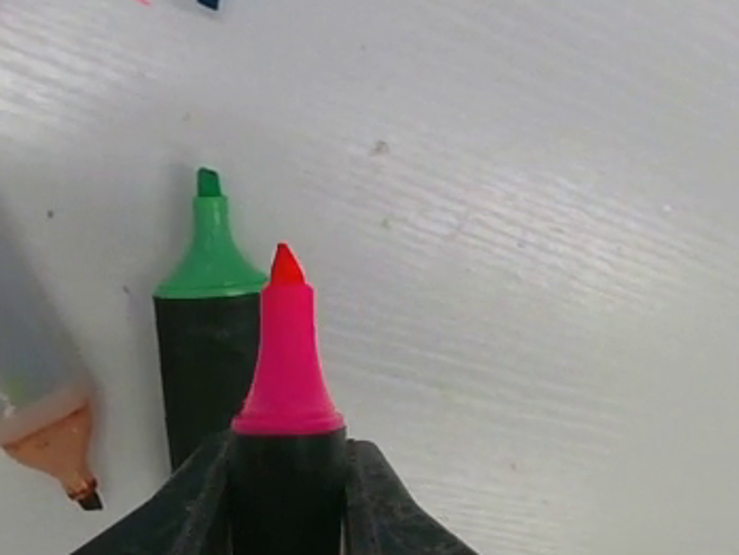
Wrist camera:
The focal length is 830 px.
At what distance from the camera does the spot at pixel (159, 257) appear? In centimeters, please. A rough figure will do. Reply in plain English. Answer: Its depth is about 19 centimetres.
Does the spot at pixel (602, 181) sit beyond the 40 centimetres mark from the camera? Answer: no
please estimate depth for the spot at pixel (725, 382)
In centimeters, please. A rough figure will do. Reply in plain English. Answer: Somewhere near 24 centimetres.
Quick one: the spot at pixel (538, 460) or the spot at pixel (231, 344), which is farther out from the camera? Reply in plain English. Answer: The farther one is the spot at pixel (538, 460).
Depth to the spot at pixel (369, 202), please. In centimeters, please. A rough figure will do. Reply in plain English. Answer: It's about 20 centimetres away.
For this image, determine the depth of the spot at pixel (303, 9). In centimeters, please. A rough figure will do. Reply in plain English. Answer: It's about 19 centimetres away.
